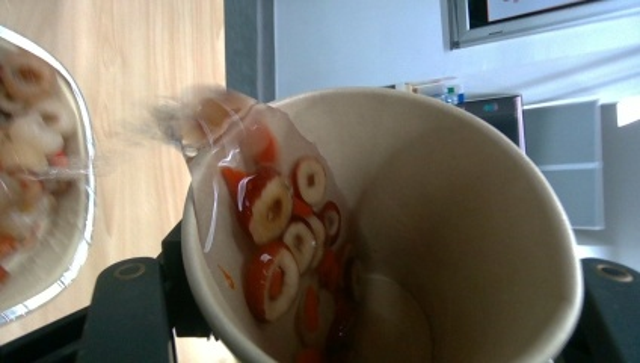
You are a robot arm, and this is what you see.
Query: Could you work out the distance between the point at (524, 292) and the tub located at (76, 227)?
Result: Around 21.7 cm.
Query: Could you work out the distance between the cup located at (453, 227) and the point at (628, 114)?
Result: Around 224.9 cm.
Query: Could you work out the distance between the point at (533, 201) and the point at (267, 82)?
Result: Around 171.3 cm.
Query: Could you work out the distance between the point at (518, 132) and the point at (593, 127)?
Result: Around 46.1 cm.
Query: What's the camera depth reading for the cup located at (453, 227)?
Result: 9.9 cm or so.
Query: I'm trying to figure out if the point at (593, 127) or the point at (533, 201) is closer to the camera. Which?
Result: The point at (533, 201) sits closer.
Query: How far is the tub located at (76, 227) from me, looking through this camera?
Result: I'd say 18.7 cm.
